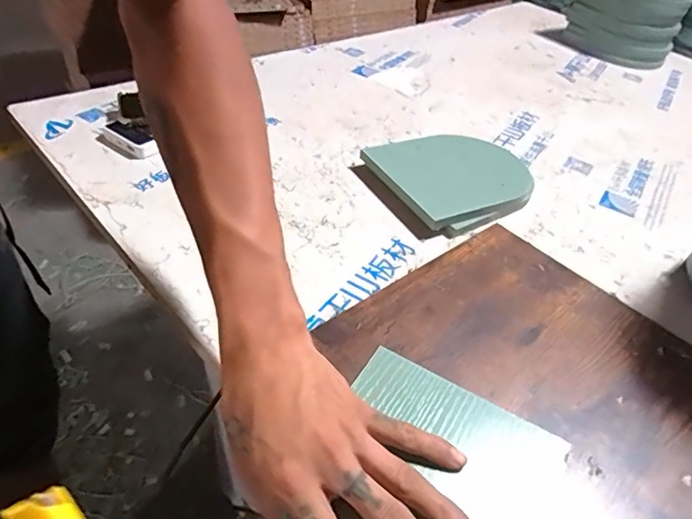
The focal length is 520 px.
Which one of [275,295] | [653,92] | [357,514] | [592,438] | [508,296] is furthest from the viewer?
[653,92]

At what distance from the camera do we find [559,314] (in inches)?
18.23

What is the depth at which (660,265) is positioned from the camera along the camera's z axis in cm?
53.6

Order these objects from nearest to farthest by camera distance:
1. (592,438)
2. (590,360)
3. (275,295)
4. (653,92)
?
(275,295), (592,438), (590,360), (653,92)

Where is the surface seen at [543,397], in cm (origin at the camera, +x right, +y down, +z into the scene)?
(15.0, 10.4, 39.2)

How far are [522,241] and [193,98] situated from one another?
0.362 m

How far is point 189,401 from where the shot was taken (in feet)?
4.257

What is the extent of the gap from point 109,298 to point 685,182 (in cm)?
141.2

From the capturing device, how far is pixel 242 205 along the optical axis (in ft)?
1.078

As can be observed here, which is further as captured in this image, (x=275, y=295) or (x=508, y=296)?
(x=508, y=296)

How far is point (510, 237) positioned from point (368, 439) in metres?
0.309

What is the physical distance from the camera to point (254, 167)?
341 millimetres

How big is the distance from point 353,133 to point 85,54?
3.901ft

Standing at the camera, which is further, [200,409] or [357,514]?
[200,409]

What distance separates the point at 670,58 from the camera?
1.013 metres

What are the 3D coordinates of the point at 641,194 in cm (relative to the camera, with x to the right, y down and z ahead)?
(36.6, -8.0, 63.8)

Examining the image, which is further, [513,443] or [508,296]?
[508,296]

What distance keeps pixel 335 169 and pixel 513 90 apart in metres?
0.403

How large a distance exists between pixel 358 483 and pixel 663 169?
64.8 centimetres

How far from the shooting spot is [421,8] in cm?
146.1

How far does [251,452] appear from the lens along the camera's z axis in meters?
0.294

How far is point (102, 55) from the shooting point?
4.900ft

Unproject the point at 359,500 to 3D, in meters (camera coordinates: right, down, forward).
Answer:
(0.007, 0.131, 0.281)
